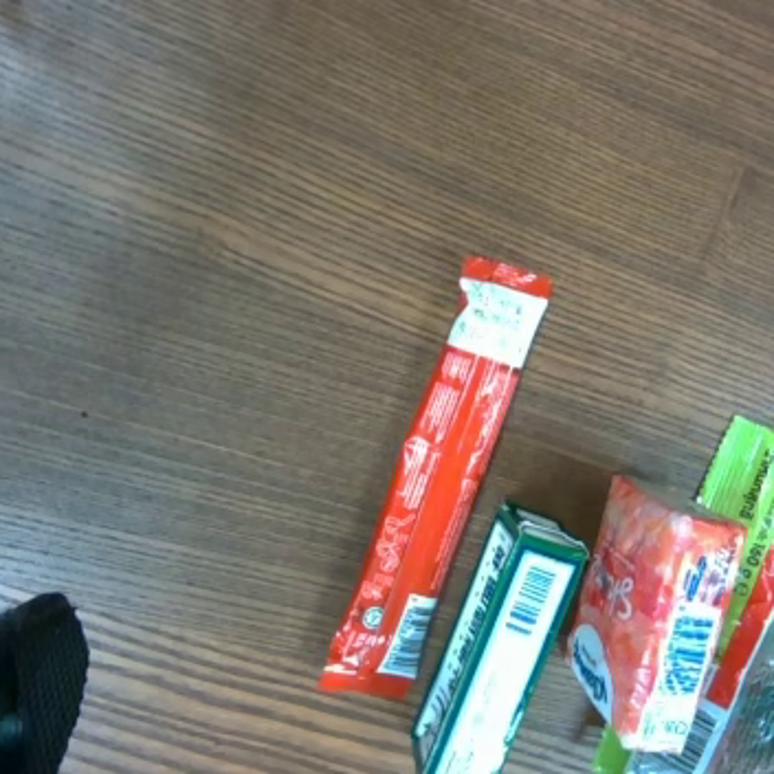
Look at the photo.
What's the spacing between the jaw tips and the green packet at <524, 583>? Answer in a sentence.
Right now, the green packet at <524, 583> is 13.4 centimetres from the gripper tips.

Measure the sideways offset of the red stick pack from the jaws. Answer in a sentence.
The lateral move that lines the hand up with the red stick pack is 0.1 centimetres to the right.

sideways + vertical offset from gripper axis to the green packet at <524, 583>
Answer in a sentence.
To center the green packet at <524, 583> on the tool axis, the gripper moves 2.6 centimetres to the right and 8.3 centimetres down.

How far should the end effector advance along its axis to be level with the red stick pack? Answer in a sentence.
The remaining forward travel before the fingers are even with the red stick pack is 13.1 centimetres.

